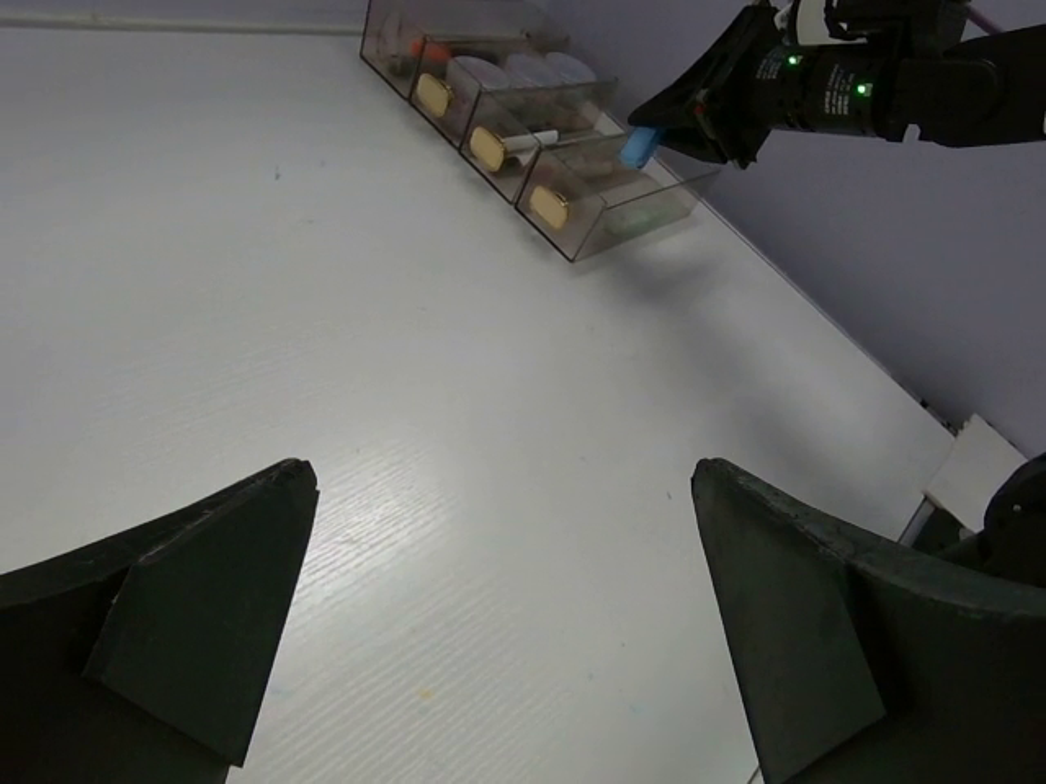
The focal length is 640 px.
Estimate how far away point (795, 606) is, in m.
0.095
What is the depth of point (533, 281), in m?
0.521
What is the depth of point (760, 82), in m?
0.446
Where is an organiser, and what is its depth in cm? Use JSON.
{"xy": [590, 203], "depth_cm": 52.0}
